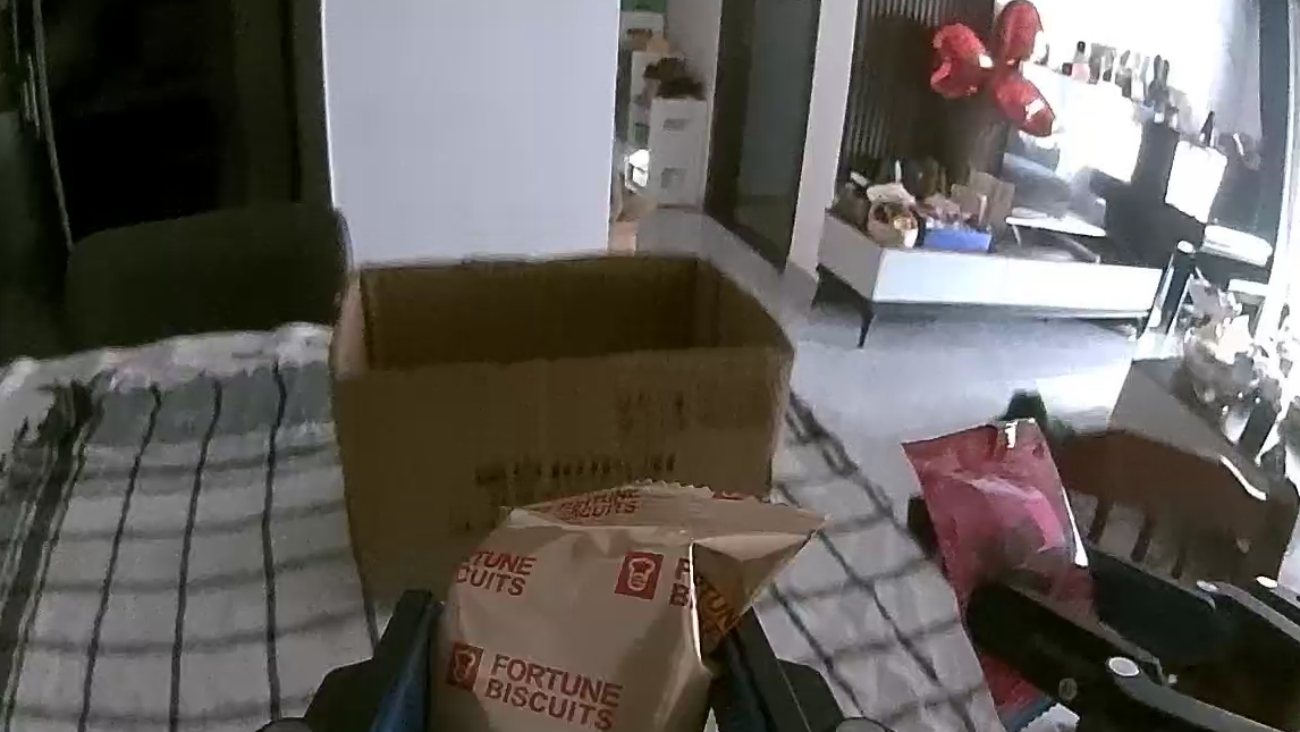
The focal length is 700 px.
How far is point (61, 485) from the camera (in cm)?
45.0
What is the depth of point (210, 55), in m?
1.236
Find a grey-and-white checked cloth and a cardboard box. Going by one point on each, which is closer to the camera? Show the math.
Grey-and-white checked cloth: at (160, 591), depth ≈ 37.6 cm
Cardboard box: at (488, 387), depth ≈ 31.2 cm
Comparison: 31.2 < 37.6
Answer: cardboard box
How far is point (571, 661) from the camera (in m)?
0.098
